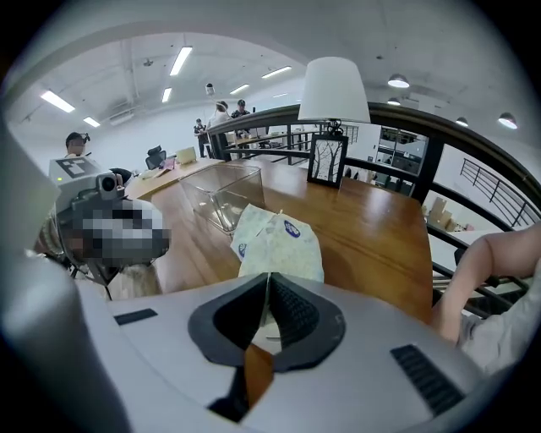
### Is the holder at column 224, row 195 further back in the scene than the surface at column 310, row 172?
no

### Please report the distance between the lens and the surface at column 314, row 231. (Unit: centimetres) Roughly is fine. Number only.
24

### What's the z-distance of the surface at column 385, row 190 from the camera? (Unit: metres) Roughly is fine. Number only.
0.33

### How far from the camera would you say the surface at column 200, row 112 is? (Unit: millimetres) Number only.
4159

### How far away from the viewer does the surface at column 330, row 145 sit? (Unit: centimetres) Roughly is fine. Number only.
32

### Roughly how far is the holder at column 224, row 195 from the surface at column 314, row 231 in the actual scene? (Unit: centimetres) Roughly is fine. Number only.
18

